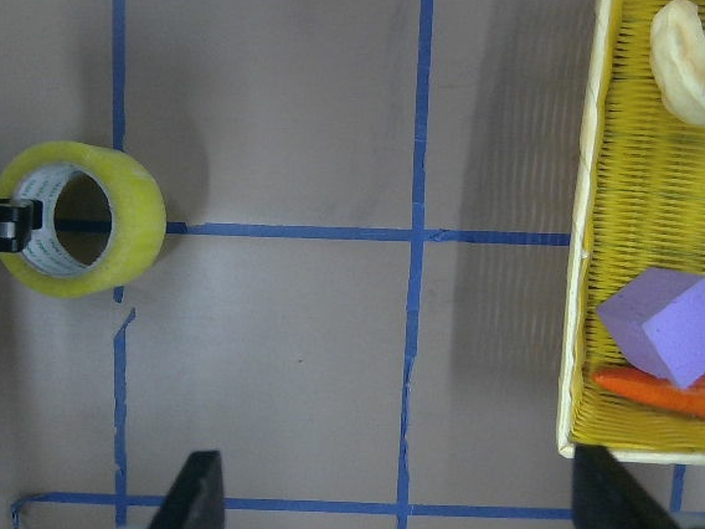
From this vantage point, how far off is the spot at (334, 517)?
505 mm

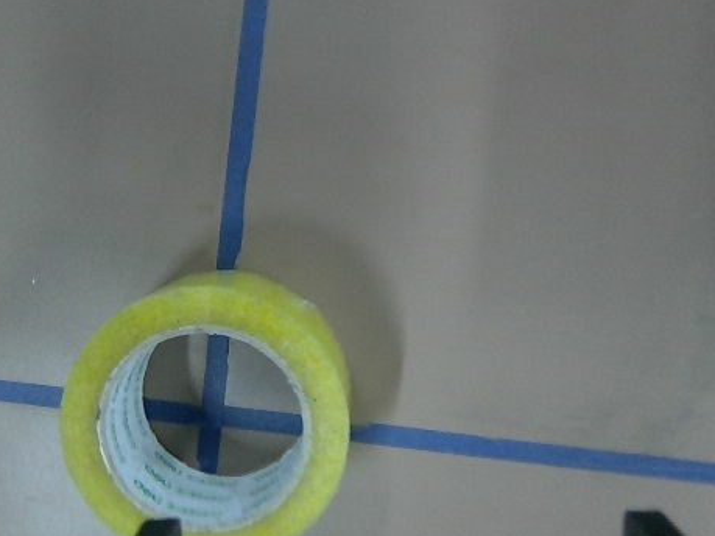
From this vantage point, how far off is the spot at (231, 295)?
264 mm

